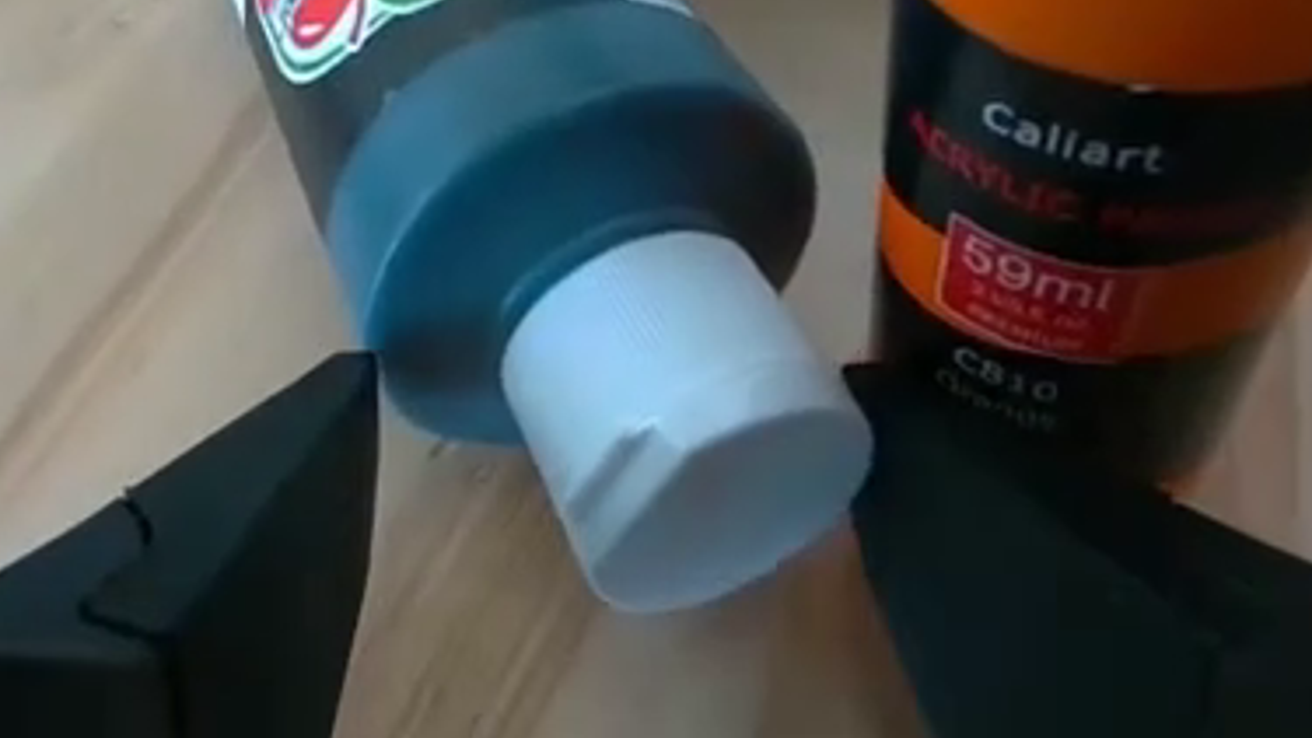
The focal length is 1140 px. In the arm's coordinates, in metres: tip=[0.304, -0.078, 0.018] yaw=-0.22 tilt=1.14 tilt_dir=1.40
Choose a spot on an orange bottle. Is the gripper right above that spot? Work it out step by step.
Orange bottle: pixel (1163, 92)
Going straight down, the gripper lands at: (611, 403)
Gap right in the picture: about 0.034 m
Gap up in the picture: about -0.012 m, ignoring height (the point only appears above the landing spot because of the viewpoint)
Picture right, in the arm's axes = (cos(yaw), sin(yaw)) = (cos(-0.22), sin(-0.22)) = (0.976, -0.218)
Picture up, in the arm's axes = (-sin(yaw), cos(yaw)) = (0.218, 0.976)
Move = gap right * picture right + gap up * picture up = 0.034 * (0.976, -0.218) + (-0.012) * (0.218, 0.976) = (0.031, -0.019) m
Target = tip + move = (0.304, -0.078) + (0.031, -0.019) = (0.335, -0.097) m
Distance to move = sqrt(0.031^2 + (-0.019)^2) = 0.036 m
Lined up (within 0.02 m)? 0.036 >= 0.02, so no
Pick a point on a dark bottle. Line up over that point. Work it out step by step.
Dark bottle: pixel (428, 22)
Going straight down, the gripper lands at: (611, 403)
Gap right in the picture: about -0.014 m
Gap up in the picture: about 0.022 m
Picture right, in the arm's axes = (cos(yaw), sin(yaw)) = (cos(-0.22), sin(-0.22)) = (0.976, -0.218)
Picture up, in the arm's axes = (-sin(yaw), cos(yaw)) = (0.218, 0.976)
Move = gap right * picture right + gap up * picture up = -0.014 * (0.976, -0.218) + 0.022 * (0.218, 0.976) = (-0.009, 0.025) m
Target = tip + move = (0.304, -0.078) + (-0.009, 0.025) = (0.295, -0.053) m
Distance to move = sqrt((-0.009)^2 + 0.025^2) = 0.027 m
Lined up before moving (within 0.02 m)? 0.027 >= 0.02, so no
